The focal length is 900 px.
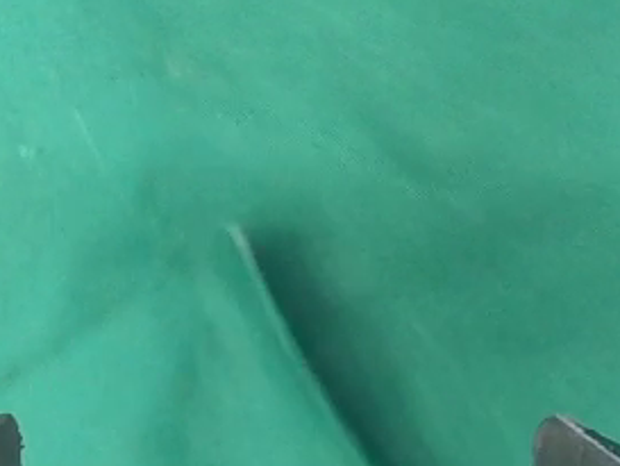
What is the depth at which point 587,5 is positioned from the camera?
0.615 ft

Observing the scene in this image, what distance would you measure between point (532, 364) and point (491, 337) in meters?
0.011

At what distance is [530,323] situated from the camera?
0.652ft

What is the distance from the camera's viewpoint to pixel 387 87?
0.198m

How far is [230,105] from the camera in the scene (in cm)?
20.6

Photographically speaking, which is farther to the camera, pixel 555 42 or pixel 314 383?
pixel 314 383

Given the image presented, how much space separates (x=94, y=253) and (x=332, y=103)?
69 millimetres

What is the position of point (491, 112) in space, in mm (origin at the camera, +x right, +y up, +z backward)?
(38, 25, -194)

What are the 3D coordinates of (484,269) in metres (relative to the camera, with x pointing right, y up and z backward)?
(0.039, -0.008, -0.199)

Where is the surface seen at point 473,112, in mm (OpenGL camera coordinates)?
(35, 25, -195)

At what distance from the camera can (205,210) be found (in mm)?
211

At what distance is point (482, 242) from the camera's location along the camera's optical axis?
0.651 ft

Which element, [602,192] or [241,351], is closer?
[602,192]

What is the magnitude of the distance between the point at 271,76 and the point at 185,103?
2.1 cm

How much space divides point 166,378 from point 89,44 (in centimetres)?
8.1

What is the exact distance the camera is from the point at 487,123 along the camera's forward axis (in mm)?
195

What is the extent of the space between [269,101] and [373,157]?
2.7 cm

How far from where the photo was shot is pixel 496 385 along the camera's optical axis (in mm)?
202

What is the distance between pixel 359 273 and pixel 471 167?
0.034m

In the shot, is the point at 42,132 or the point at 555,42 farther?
the point at 42,132

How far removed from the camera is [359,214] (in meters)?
0.203
